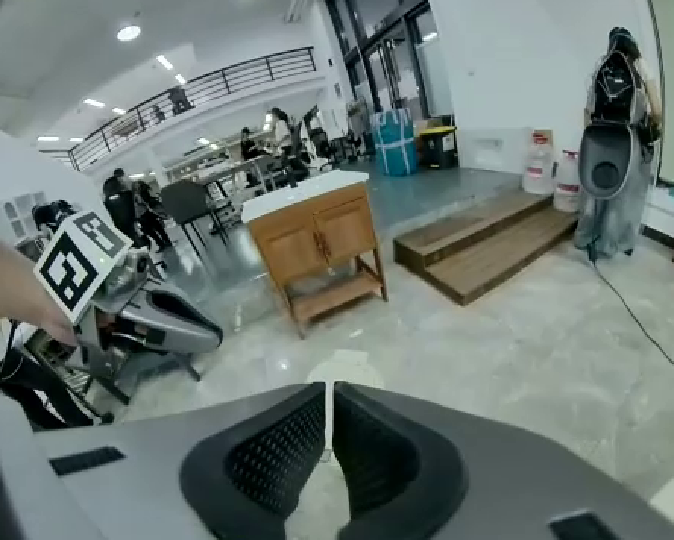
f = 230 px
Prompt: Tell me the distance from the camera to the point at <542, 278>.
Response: 112.6 cm

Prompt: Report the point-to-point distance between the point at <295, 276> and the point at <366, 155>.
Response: 487.5 cm

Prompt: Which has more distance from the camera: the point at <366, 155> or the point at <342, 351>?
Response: The point at <366, 155>

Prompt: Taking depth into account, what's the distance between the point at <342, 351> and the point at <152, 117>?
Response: 718.4 cm

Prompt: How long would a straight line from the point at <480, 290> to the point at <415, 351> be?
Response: 51.5 cm

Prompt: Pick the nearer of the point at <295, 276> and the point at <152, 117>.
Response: The point at <295, 276>

